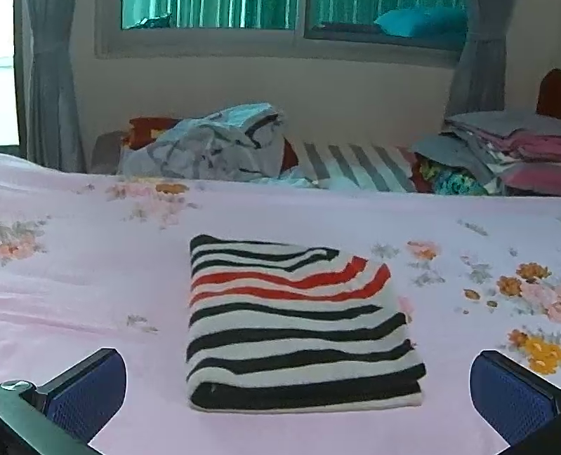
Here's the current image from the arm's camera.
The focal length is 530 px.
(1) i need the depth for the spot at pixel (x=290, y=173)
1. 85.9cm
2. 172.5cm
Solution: 2
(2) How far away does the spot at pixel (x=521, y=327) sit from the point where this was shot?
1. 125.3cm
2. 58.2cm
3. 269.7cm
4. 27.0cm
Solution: 2
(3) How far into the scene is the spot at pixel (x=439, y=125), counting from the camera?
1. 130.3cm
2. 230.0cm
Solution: 2
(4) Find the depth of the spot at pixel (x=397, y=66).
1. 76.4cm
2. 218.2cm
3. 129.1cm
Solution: 2
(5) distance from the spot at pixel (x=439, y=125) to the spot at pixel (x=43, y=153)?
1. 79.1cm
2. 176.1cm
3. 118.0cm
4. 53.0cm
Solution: 2
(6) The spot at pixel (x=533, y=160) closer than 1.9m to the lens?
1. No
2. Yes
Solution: 2
